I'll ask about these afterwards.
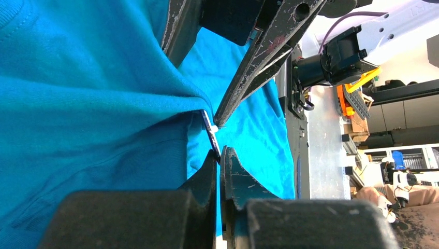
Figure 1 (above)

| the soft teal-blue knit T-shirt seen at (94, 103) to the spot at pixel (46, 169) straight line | 4.6 cm |
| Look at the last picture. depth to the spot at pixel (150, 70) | 13.8 cm |
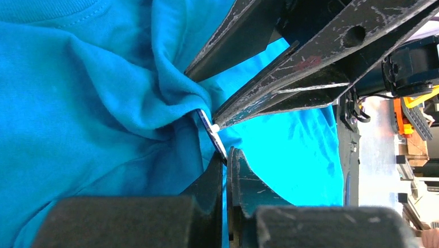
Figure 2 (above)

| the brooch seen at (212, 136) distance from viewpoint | 13.2 cm |
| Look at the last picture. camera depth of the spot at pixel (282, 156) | 26.3 cm |
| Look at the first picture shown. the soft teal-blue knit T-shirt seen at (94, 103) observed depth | 12.5 cm |
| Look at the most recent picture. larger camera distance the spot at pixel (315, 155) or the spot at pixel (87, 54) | The spot at pixel (315, 155) |
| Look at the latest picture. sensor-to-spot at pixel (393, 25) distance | 8.8 cm |
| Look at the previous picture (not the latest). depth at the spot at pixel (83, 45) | 14.2 cm |
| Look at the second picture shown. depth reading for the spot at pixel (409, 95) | 39.7 cm |
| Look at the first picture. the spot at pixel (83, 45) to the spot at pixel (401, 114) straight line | 541.5 cm |
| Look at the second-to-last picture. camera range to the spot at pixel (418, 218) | 88.6 cm |
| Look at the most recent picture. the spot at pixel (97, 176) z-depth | 12.6 cm |
